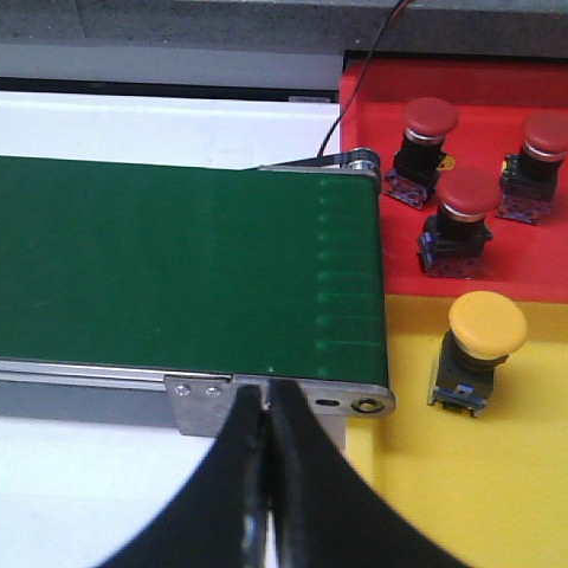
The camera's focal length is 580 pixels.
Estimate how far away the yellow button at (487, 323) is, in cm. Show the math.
Actual size ≈ 3.7 cm
Opposite edges: (456, 339), (519, 308)
Size in pixels = √((519 − 456)² + (339 − 308)²) = 70 px
Depth = focal length × actual size / size in pixels = 580 × 3.7 / 70 = 30.7 cm
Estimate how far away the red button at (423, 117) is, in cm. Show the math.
Actual size ≈ 3.6 cm
Opposite edges: (402, 117), (457, 117)
Size in pixels = 457 − 402 = 55 px
Depth = focal length × actual size / size in pixels = 580 × 3.6 / 55 = 38.0 cm
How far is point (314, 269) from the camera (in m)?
0.328
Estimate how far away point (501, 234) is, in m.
0.428
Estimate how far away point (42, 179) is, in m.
0.374
